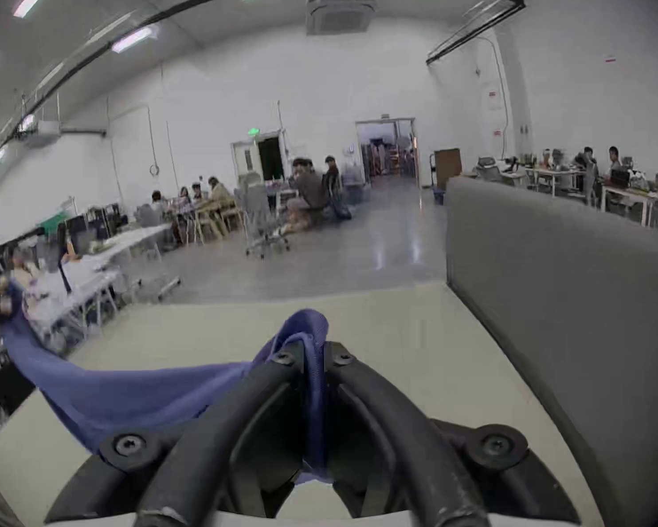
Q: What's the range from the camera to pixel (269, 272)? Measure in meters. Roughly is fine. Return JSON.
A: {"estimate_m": 2.87}
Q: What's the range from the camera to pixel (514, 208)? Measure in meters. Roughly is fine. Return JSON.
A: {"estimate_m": 0.59}
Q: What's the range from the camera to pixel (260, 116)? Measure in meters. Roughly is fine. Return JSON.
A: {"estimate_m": 5.74}
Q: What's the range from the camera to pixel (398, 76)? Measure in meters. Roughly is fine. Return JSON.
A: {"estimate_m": 5.46}
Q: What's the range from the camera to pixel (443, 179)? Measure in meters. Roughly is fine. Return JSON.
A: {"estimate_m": 4.71}
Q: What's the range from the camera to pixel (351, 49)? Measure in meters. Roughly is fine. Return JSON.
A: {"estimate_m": 5.12}
